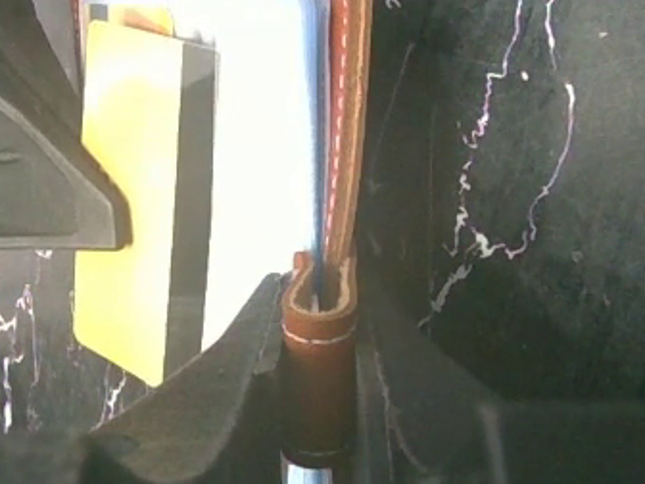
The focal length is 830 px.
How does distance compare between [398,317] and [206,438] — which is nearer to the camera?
[206,438]

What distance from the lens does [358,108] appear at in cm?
13.4

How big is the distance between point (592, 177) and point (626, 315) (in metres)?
0.019

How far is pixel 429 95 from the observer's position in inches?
5.31

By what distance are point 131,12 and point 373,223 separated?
0.085 meters

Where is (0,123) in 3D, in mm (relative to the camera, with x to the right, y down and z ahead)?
(-80, -30, 207)

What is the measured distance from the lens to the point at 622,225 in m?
0.109

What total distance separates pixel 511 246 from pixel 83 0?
5.52 inches

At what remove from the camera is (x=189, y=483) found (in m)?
0.043

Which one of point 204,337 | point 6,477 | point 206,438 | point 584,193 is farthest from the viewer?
point 204,337

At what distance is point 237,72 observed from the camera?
0.529ft

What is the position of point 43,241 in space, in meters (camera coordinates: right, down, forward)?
(-0.069, -0.001, 0.208)

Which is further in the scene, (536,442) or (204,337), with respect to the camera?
(204,337)

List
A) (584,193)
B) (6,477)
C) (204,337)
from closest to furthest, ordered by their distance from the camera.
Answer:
(6,477) < (584,193) < (204,337)

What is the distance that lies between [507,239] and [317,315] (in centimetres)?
3.2

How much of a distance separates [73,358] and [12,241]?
0.339 feet

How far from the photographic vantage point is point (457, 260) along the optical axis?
0.442 ft

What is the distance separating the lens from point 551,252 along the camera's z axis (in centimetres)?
11.9

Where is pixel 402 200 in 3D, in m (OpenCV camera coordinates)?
(0.014, -0.007, 0.144)

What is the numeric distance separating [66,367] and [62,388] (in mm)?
11

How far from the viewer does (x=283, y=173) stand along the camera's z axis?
6.06 inches

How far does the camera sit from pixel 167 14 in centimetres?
18.1

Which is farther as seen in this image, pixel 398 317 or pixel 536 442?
pixel 398 317
